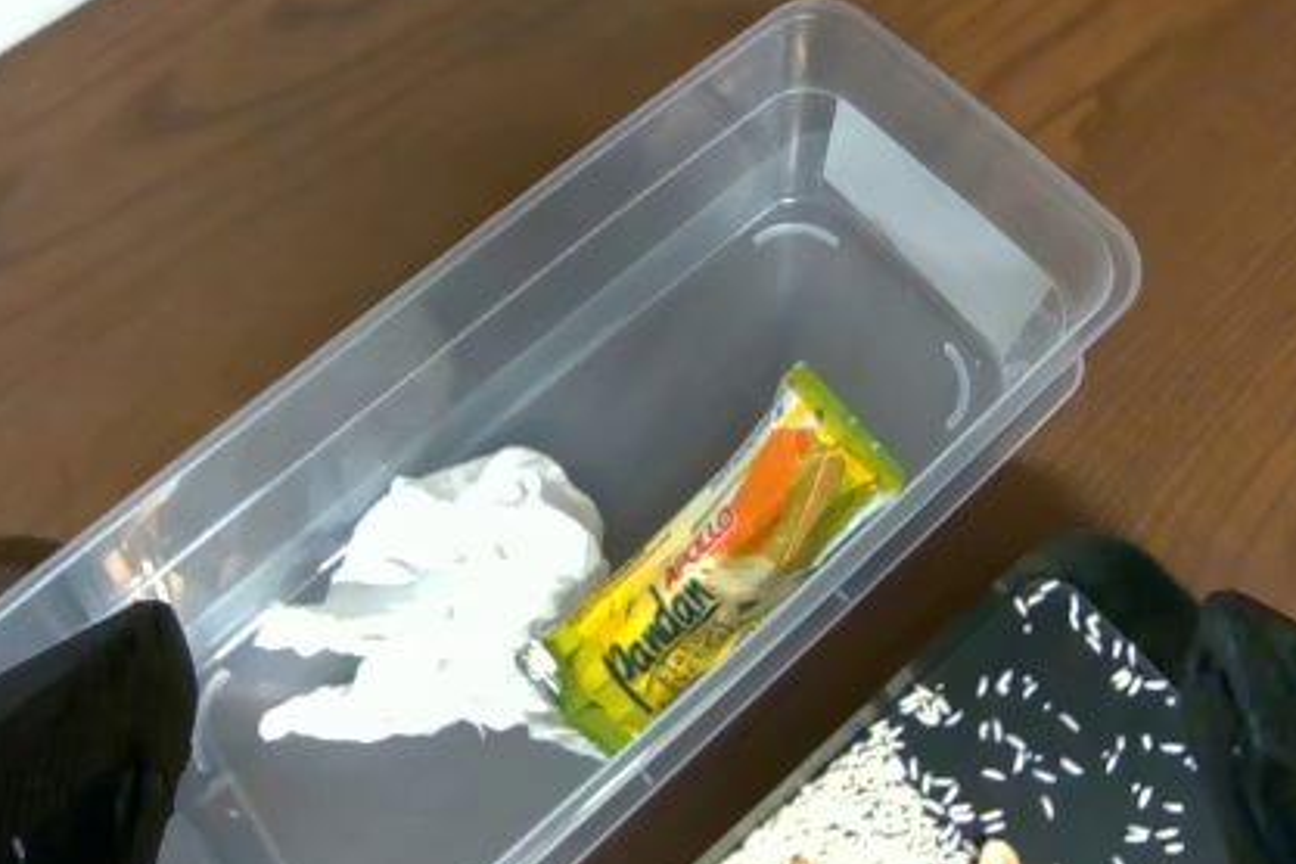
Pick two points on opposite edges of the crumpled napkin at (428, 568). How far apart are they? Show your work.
Physical span ~ 8.1 cm
Edges: (428, 473), (428, 735)
Span in the image = 735 - 473 = 262 px
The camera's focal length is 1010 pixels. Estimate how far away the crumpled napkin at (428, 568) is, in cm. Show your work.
Depth = focal length * physical span / span in the image = 1010 * 8.1 / 262 = 31.2 cm
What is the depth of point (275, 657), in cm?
32.9
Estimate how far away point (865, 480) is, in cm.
33.5
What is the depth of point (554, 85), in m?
0.428
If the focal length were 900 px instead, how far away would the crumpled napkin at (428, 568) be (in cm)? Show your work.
Depth = focal length * physical span / span in the image = 900 * 8.1 / 262 = 27.8 cm
